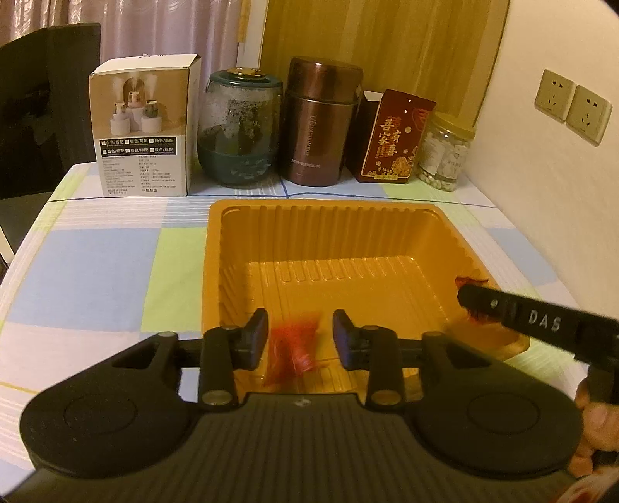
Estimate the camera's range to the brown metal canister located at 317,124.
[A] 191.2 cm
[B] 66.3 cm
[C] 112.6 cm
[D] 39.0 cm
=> [D]
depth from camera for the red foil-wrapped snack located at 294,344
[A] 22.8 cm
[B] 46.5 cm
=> [A]
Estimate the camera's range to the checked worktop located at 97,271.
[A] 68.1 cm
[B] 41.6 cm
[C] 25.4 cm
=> [C]
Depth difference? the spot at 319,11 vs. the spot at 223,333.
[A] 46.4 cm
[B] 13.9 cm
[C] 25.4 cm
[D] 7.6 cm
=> [C]
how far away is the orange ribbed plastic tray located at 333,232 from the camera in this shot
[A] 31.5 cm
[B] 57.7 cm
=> [A]
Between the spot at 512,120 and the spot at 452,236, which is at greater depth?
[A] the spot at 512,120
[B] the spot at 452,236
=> [A]
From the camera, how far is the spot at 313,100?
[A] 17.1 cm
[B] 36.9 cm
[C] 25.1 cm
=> [B]
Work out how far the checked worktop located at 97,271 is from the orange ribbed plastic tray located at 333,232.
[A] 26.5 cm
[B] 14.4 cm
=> [A]
